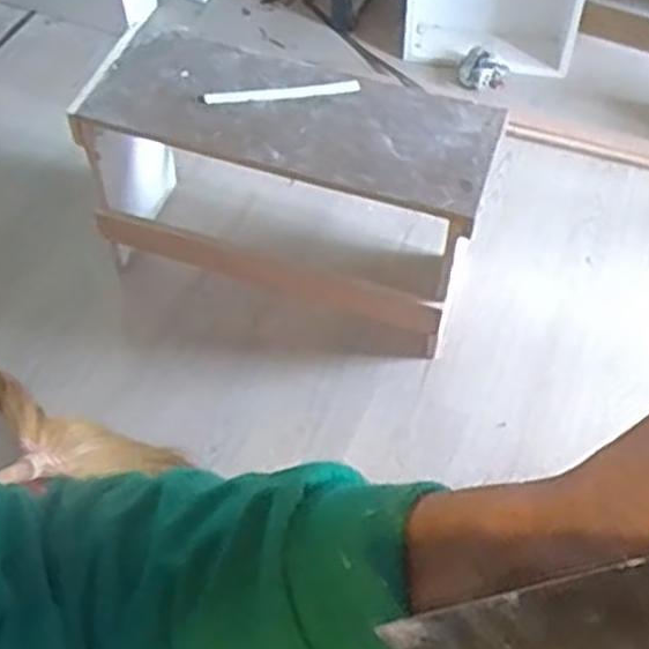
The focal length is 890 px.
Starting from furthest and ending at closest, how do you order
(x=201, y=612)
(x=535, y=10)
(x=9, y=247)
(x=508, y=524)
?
(x=535, y=10)
(x=9, y=247)
(x=201, y=612)
(x=508, y=524)

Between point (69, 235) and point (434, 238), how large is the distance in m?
0.793

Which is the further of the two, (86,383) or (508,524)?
(86,383)

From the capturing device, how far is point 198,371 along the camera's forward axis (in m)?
1.807

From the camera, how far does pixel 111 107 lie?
4.973 feet

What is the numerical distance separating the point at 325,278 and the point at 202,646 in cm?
148.8

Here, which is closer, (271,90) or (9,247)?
(271,90)

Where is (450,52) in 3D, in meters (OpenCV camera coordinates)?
(0.339, -0.730, 2.318)

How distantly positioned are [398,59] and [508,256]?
0.774 m

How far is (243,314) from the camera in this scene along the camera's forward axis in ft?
5.978

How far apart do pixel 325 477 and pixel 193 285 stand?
5.139ft

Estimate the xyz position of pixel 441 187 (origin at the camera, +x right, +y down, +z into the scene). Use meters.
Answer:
(0.190, -0.222, 1.420)

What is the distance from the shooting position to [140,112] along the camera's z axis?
1.524 m

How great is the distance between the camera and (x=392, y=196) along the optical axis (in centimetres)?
147.1

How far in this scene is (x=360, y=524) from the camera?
282 millimetres

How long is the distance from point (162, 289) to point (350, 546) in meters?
1.610

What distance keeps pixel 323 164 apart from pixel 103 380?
64.7cm

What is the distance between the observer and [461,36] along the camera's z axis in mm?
2330

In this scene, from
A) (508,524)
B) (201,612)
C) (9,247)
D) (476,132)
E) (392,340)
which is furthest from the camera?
(9,247)

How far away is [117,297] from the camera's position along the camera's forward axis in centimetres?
187.0

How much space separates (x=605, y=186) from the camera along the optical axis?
6.599 ft

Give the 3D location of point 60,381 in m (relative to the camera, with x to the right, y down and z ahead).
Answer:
(-0.507, 0.107, 1.754)

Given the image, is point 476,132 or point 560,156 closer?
point 476,132
